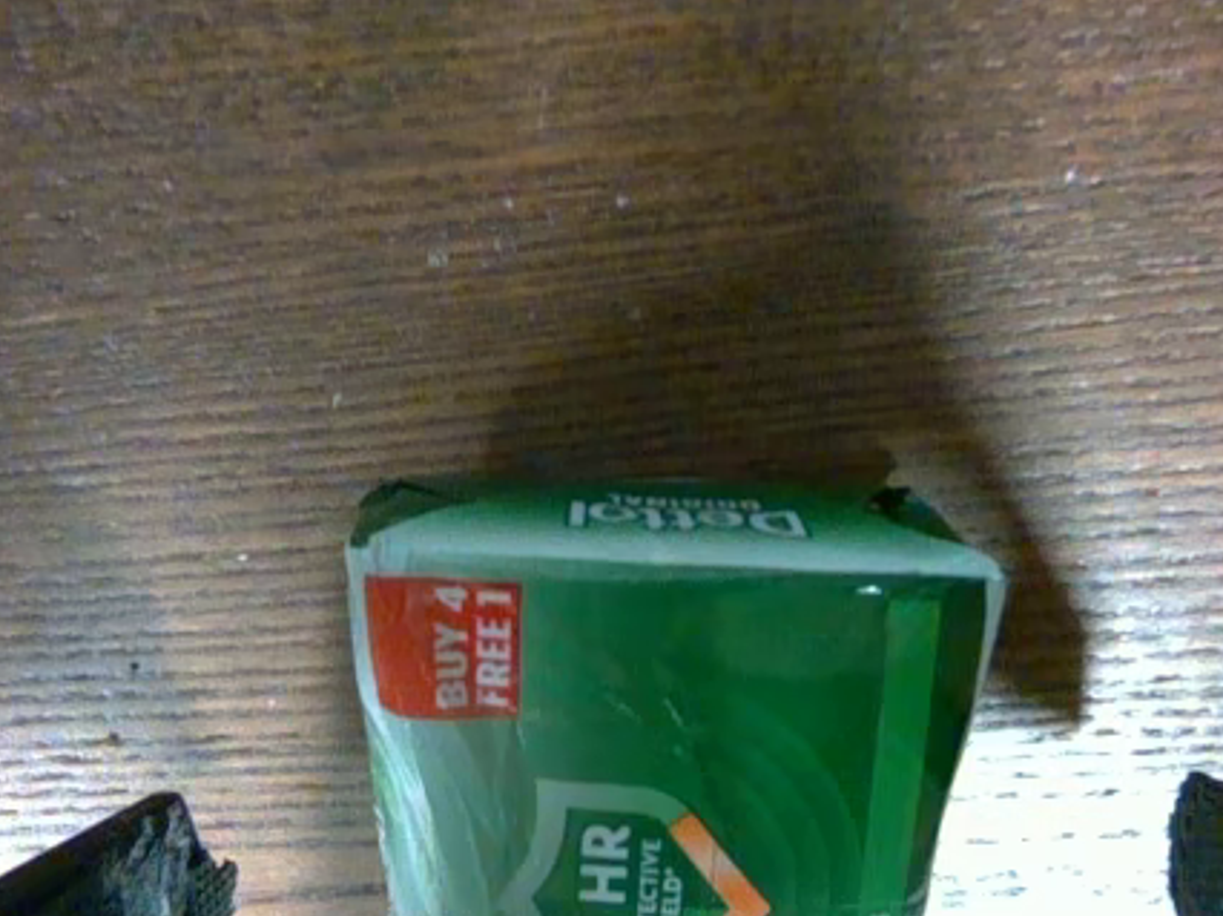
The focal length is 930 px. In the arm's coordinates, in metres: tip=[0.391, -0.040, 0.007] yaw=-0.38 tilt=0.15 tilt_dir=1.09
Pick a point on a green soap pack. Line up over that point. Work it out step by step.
Green soap pack: at (670, 661)
Spot straight below the gripper: (643, 847)
Error right in the image ≈ 0.002 m
Error up in the image ≈ 0.028 m
Image right, in the arm's axes = (cos(yaw), sin(yaw)) = (cos(-0.38), sin(-0.38)) = (0.929, -0.371)
Image up, in the arm's axes = (-sin(yaw), cos(yaw)) = (0.371, 0.929)
Move = error right × image right + error up × image up = 0.002 × (0.929, -0.371) + 0.028 × (0.371, 0.929) = (0.012, 0.025) m
Target = tip + move = (0.391, -0.040) + (0.012, 0.025) = (0.403, -0.015) m
Distance to move = √(0.012² + 0.025²) = 0.028 m
Lined up before the move (within 0.02 m)? 0.028 ≥ 0.02, so no
